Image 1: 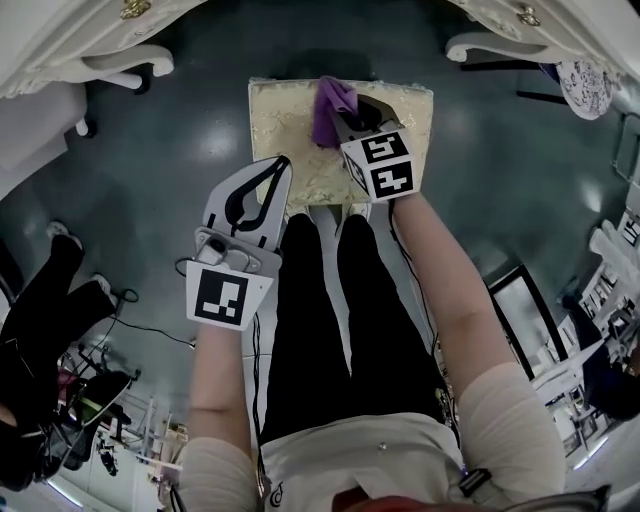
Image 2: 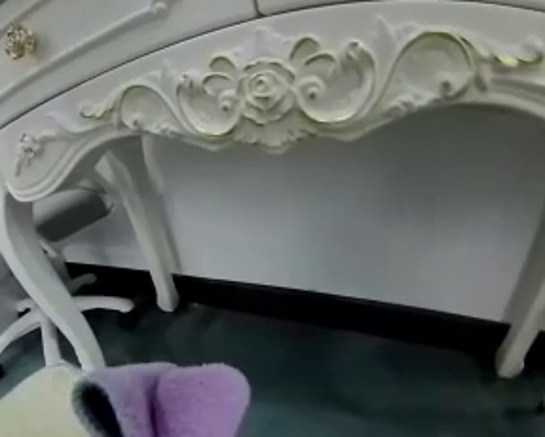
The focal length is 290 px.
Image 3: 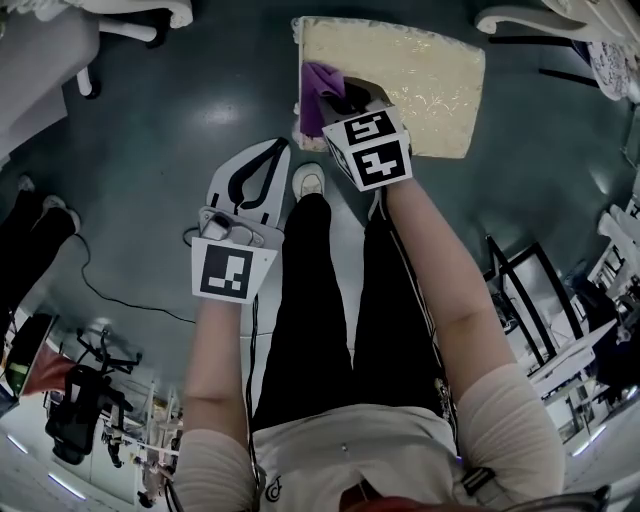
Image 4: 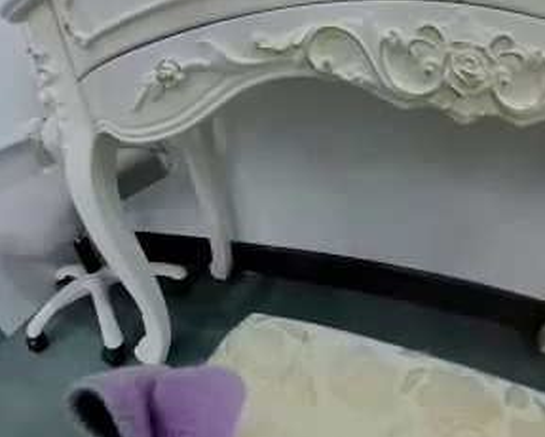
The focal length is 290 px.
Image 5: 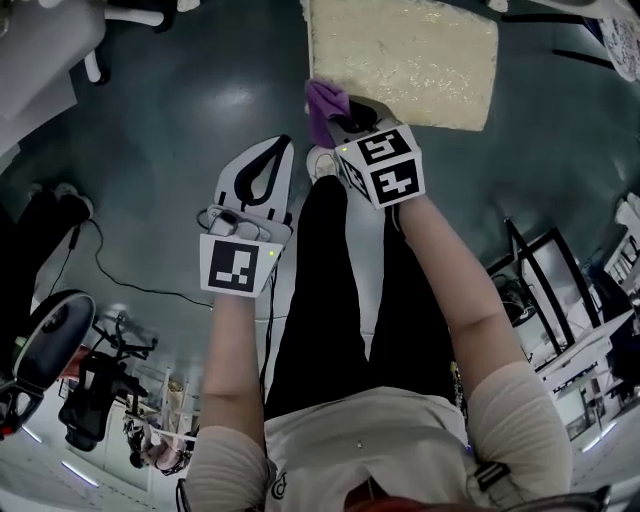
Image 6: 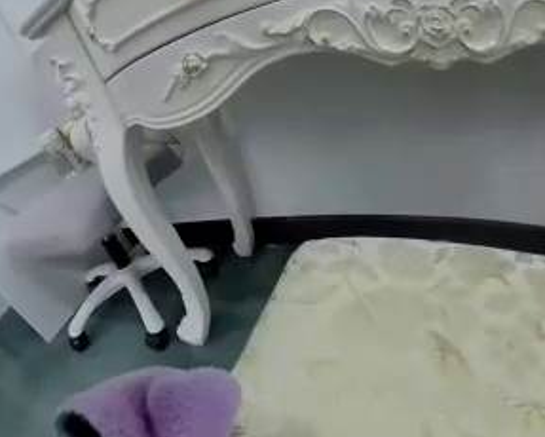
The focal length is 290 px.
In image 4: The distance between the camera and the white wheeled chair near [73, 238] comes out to 46.2 cm.
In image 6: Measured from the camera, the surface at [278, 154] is 83.6 cm away.
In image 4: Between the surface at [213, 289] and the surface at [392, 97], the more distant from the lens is the surface at [213, 289].
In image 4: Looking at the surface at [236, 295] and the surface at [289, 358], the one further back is the surface at [236, 295].
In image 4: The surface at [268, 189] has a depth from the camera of 79.3 cm.
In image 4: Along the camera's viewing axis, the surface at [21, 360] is 56.7 cm out.
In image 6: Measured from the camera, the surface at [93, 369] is 63.4 cm away.
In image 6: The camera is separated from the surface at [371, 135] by 75.0 cm.
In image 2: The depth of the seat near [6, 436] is 7.8 cm.
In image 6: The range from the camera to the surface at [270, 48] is 31.0 cm.
